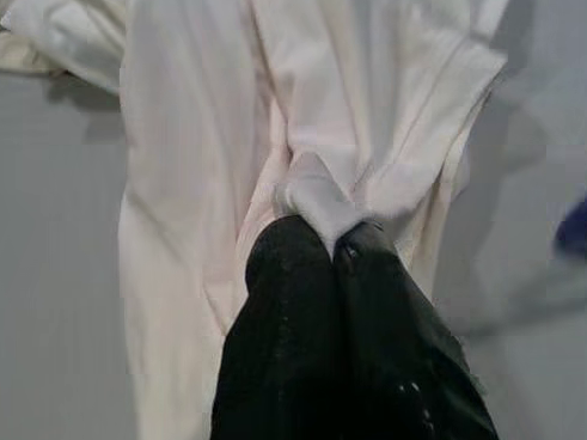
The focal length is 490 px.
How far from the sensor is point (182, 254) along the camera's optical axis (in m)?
0.222

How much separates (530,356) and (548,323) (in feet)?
0.044

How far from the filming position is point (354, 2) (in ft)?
0.669

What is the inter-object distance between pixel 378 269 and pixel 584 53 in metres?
0.188

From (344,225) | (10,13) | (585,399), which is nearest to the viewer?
(344,225)

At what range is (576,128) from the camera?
7.65 inches

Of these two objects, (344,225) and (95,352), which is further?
(95,352)

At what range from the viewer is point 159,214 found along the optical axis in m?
0.223

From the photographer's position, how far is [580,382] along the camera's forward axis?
167mm

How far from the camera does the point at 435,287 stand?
0.197 meters

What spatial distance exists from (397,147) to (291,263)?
5.53 inches

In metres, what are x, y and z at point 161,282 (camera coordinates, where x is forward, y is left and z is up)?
(0.223, 0.060, -0.029)

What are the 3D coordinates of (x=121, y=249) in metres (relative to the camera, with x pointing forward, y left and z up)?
(0.238, 0.084, -0.014)

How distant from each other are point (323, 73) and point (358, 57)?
0.051ft

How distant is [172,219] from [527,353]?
0.503ft

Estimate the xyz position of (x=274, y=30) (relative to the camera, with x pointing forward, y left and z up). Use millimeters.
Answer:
(215, 9, 84)

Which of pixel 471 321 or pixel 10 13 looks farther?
pixel 10 13

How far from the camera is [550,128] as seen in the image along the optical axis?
0.652 feet

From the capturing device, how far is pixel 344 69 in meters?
0.205

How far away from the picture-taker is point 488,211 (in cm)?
19.8

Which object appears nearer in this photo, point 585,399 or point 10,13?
point 585,399

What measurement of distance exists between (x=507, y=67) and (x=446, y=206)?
0.073m

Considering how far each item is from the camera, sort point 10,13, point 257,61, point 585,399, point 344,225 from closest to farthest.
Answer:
point 344,225 < point 585,399 < point 257,61 < point 10,13
